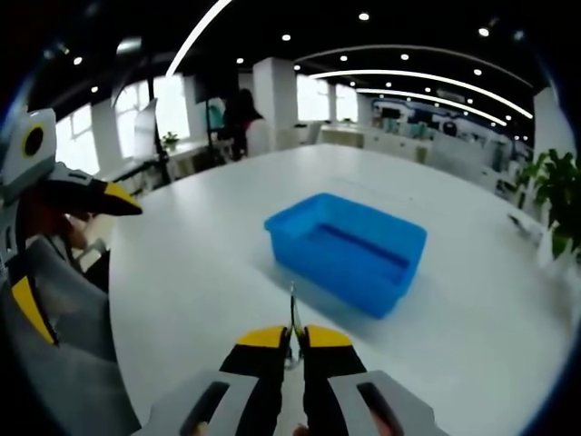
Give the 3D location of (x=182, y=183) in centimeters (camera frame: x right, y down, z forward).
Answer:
(-39.6, -17.4, 59.7)

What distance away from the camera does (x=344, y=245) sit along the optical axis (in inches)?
10.41

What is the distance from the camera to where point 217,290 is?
0.682 ft

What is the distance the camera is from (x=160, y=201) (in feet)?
1.552

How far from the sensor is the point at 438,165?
1057 millimetres

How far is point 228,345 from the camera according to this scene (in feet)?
0.493

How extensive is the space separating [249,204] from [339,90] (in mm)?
6176

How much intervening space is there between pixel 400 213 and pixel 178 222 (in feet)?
1.508

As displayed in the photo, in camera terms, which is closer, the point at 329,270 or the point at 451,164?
the point at 329,270

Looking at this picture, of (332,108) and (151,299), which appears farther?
(332,108)

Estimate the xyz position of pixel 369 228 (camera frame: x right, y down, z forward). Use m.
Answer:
(0.107, -0.004, 0.257)

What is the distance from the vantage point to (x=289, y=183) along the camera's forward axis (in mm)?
496

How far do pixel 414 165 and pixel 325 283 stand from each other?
2.661ft

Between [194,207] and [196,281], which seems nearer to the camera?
[196,281]

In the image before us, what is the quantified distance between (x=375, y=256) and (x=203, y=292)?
22.4 cm

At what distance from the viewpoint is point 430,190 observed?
0.463m

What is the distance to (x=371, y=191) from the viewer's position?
0.441 meters

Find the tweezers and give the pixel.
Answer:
(293, 308)
